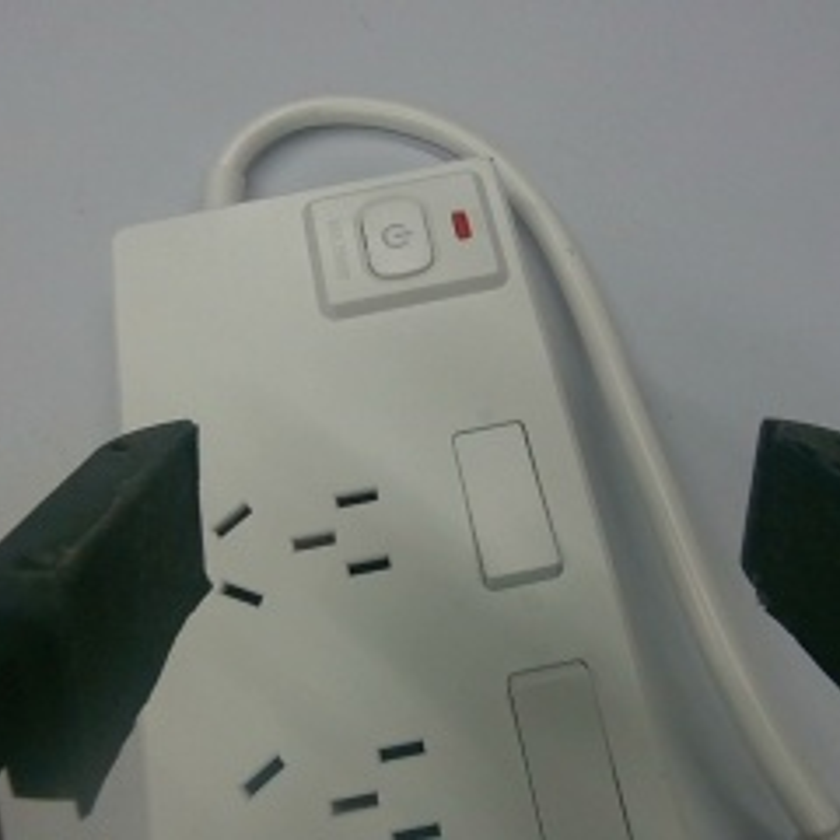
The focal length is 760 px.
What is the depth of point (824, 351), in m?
0.170
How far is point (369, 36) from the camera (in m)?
0.211
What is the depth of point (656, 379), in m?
0.171
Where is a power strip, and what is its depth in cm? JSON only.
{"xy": [404, 698], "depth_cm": 12.8}
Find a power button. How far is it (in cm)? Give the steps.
Position in the image: (393, 218)
Edge pixels: (364, 244), (429, 231)
Size in the image = sqrt((429 - 364)**2 + (244 - 231)**2) = 66 px
Actual size ~ 1.4 cm
Distance from the camera = focal length * actual size / size in the image = 760 * 1.4 / 66 = 16.1 cm
